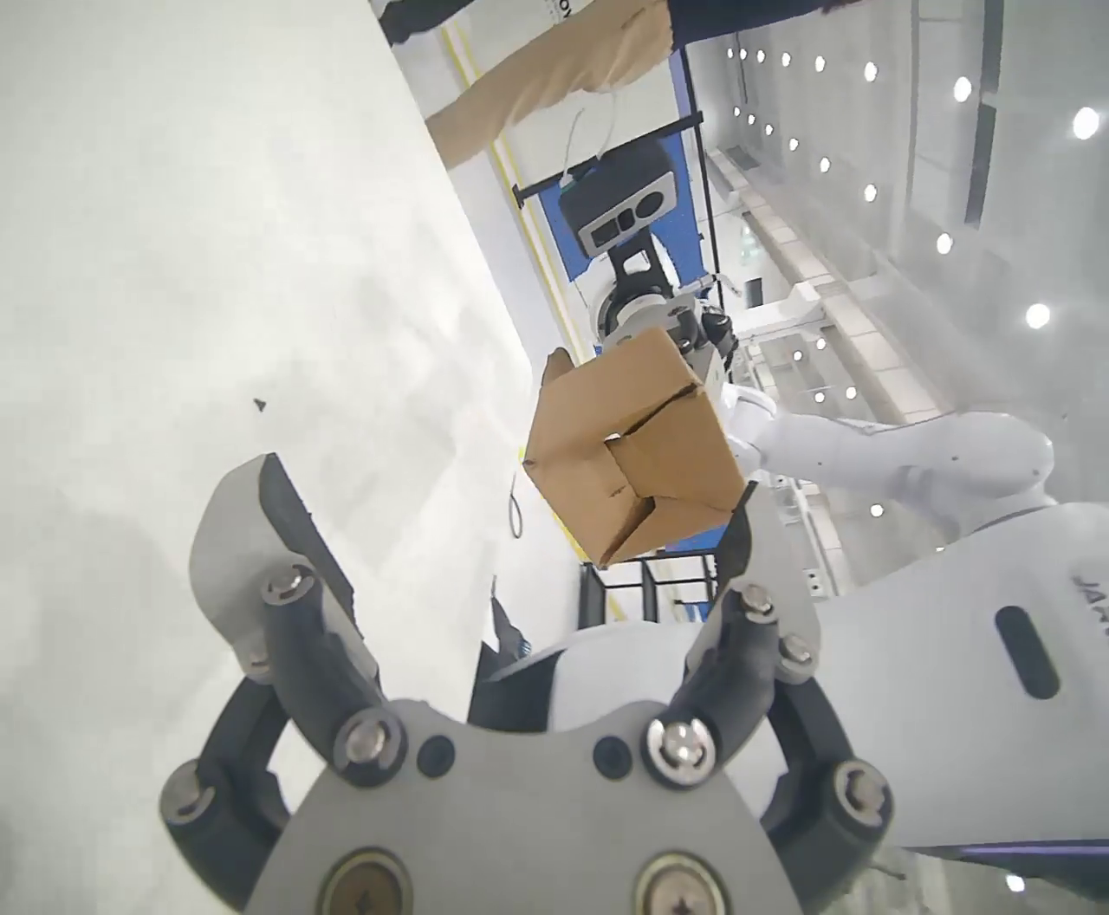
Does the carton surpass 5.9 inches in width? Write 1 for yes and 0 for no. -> 0
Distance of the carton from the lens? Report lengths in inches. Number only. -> 7.8
